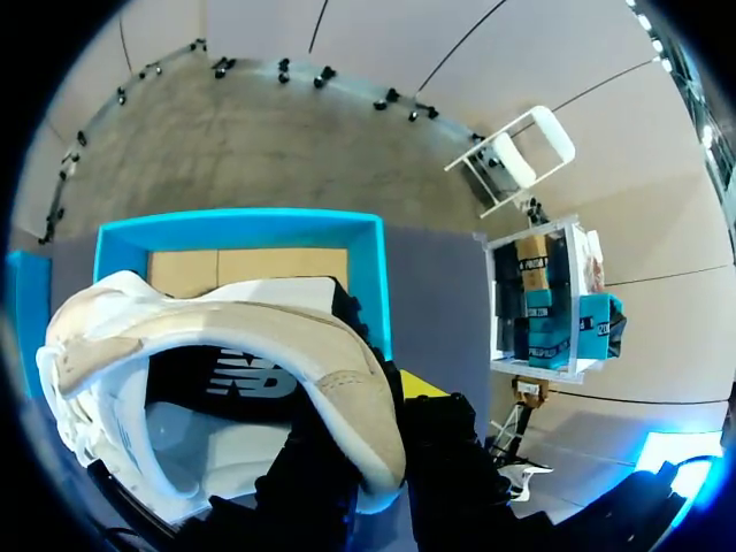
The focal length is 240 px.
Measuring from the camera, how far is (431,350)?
17.33 inches

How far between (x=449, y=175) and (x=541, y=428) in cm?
206.7

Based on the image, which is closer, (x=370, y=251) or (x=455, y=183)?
(x=370, y=251)

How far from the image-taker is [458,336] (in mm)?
469

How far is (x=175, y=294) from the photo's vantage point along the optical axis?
0.889ft

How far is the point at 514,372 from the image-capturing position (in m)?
1.167

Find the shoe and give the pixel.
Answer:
[230,344]

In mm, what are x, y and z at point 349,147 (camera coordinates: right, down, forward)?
(-209, -802, 1270)

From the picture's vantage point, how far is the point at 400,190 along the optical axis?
1375 mm

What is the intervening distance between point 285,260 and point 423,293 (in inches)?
9.85

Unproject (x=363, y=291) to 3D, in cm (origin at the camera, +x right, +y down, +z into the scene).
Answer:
(-2.6, 1.1, 31.1)

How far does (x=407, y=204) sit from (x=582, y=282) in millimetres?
1061

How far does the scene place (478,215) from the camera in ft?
5.366

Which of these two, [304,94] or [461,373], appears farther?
[304,94]

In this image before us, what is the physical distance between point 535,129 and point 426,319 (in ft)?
6.003

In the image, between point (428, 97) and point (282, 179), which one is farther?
point (428, 97)

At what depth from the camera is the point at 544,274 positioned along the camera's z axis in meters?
1.049

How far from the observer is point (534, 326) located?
3.673 feet
